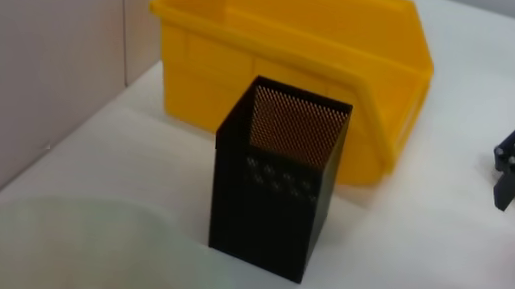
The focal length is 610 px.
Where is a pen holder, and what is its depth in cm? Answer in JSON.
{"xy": [278, 194], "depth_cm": 38.7}
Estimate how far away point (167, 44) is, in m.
0.508
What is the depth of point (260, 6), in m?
0.592
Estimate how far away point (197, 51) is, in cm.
49.6
